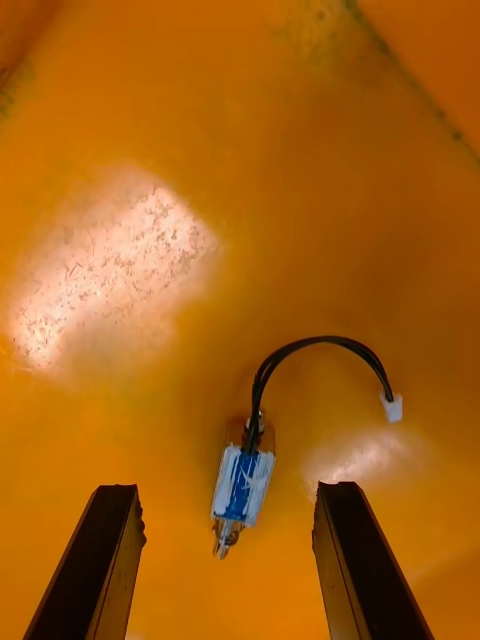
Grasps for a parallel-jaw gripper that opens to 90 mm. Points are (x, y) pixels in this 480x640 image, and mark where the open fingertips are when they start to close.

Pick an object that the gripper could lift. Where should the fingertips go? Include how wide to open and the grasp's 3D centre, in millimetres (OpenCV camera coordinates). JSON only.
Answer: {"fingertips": [[183, 458], [296, 480]], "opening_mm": 38, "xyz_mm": [3, 53, 130]}

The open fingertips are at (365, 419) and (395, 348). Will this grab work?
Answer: No

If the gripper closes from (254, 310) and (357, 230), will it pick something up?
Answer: No

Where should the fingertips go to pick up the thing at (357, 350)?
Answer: [[343, 404], [417, 365]]

